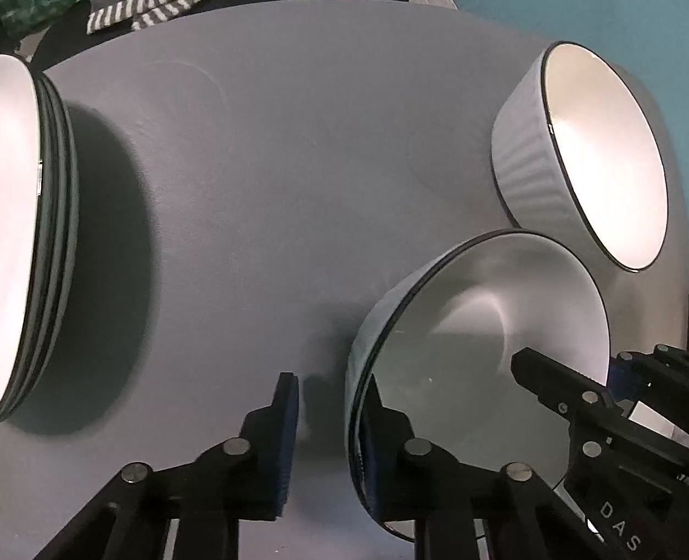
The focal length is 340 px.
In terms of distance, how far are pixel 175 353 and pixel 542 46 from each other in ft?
1.009

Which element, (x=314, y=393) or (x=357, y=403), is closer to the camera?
(x=357, y=403)

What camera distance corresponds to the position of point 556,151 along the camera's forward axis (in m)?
0.104

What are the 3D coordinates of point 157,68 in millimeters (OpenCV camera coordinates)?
(-91, -107, 126)

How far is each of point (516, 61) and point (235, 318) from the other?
0.756 feet

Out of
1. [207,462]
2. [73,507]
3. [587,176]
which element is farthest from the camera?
[587,176]

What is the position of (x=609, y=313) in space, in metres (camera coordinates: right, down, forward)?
(0.191, 0.021, 0.188)

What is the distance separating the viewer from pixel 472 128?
0.161 metres

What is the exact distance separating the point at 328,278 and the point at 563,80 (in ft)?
0.557

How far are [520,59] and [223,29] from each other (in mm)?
185

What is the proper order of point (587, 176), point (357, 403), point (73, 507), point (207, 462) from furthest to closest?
1. point (587, 176)
2. point (73, 507)
3. point (357, 403)
4. point (207, 462)

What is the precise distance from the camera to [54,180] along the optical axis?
81 millimetres

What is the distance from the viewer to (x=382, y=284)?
151 millimetres

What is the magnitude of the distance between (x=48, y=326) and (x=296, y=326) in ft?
0.338

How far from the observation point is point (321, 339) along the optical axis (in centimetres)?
14.5

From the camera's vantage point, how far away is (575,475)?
0.070m

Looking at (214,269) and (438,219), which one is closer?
(214,269)

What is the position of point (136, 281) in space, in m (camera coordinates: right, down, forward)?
(-0.090, 0.000, 0.128)

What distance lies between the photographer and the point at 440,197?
0.514 ft

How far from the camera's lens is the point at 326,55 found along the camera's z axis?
0.144 m

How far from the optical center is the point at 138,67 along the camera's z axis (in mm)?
124

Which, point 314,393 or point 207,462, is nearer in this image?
point 207,462

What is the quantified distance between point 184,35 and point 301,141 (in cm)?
9.2
